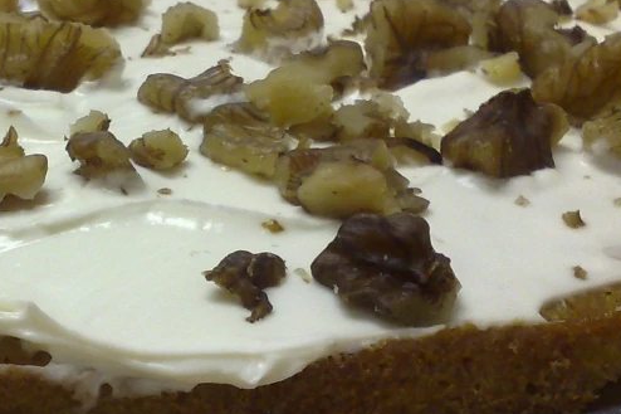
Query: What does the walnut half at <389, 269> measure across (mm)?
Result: 18 millimetres
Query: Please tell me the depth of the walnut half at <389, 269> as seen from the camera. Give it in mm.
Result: 225 millimetres
